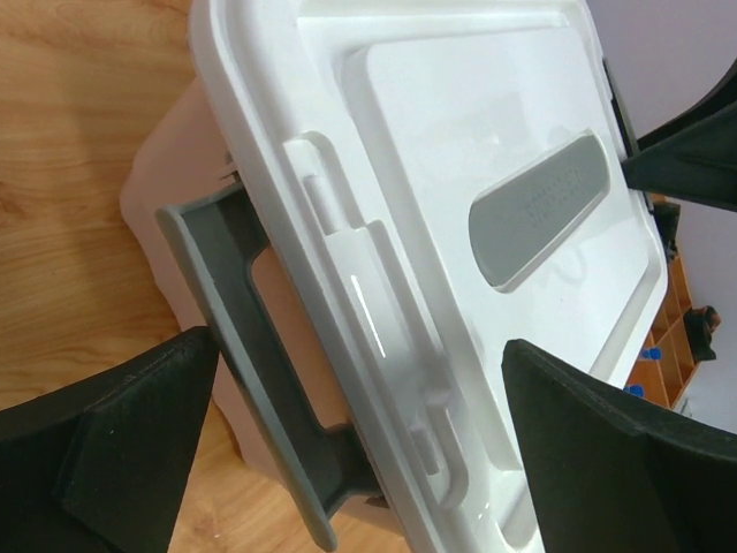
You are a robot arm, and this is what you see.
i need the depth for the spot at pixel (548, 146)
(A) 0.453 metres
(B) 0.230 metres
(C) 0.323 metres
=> B
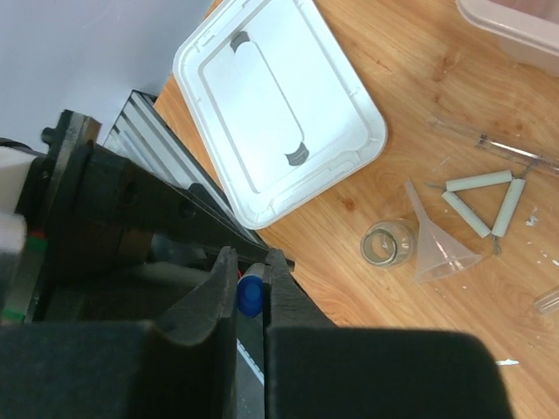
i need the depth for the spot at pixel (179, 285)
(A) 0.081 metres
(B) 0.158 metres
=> B
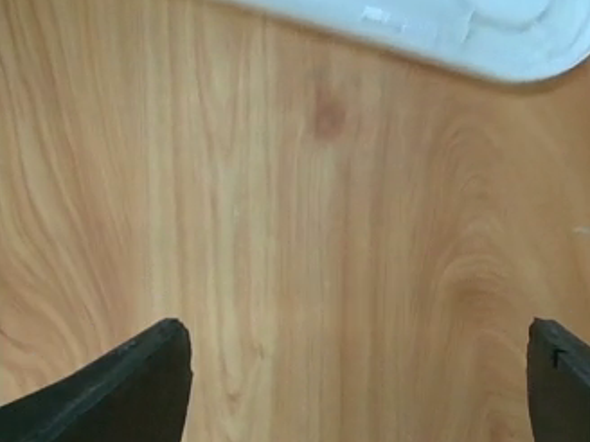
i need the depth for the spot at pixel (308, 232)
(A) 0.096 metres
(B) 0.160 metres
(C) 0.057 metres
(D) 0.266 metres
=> D
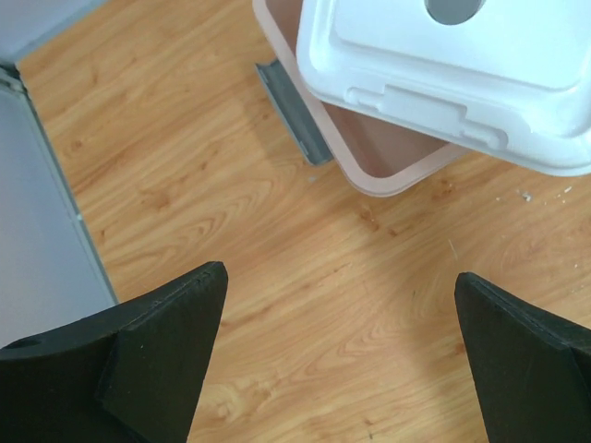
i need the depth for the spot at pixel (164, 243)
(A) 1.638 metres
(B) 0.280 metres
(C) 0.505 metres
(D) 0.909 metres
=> C
